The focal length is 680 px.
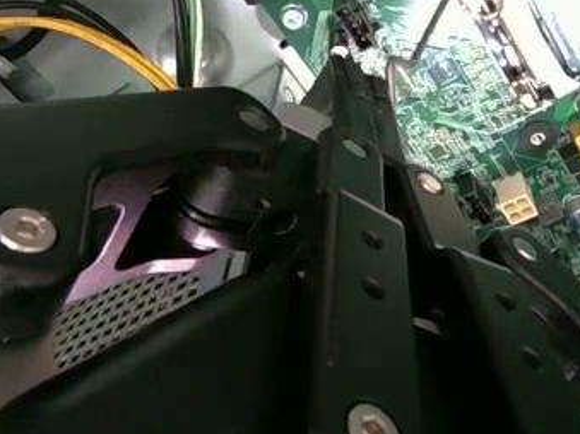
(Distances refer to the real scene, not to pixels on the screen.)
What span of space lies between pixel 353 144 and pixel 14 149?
0.060 metres

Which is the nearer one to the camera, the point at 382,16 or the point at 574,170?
the point at 382,16

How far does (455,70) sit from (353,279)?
5.49 inches

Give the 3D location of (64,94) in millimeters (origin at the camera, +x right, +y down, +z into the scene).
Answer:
(-81, -44, 239)

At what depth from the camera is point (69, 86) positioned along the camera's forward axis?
23.6cm

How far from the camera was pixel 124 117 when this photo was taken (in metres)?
0.098

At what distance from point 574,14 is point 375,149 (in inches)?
3.84

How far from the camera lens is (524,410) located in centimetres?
7.6

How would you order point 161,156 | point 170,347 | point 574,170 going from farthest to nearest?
1. point 574,170
2. point 161,156
3. point 170,347

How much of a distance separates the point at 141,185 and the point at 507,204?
0.156 meters

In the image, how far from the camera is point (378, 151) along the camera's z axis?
125 millimetres

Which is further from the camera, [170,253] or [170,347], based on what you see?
[170,253]

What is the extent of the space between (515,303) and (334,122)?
2.10 inches

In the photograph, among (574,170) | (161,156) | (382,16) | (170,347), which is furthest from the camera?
(574,170)

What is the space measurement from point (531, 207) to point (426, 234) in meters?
0.125

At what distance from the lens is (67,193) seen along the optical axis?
0.265 feet

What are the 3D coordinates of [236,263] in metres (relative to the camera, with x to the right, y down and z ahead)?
(-0.009, 0.008, 0.115)

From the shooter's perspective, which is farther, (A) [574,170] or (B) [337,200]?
(A) [574,170]

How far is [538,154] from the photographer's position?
222 millimetres

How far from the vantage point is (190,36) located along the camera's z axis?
197 mm

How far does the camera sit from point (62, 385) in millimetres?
64

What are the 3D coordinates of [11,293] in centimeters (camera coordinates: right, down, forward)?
(-2.8, 0.8, 7.0)

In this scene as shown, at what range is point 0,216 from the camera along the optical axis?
73mm
